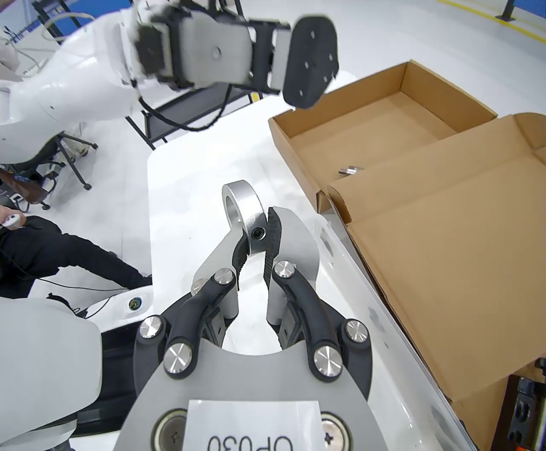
Depth-wise, how much farther is the surface at (134, 259) than the surface at (306, 127)? 865 mm
So how far away from us is the surface at (342, 263) in this picture? 251 mm
Is the separation between the surface at (293, 180) and the camera under 200 mm? nope
What depth would a depth sensor at the camera report for the surface at (458, 208)? 250 mm
What's the depth to the surface at (229, 268)? 95 mm
Tell me the distance from the viewpoint to the surface at (432, 181). 272 mm
what's the real distance the surface at (432, 181) to the surface at (229, 268) 330 mm
Now find how far the surface at (134, 259) is from the surface at (342, 263). 1384 mm
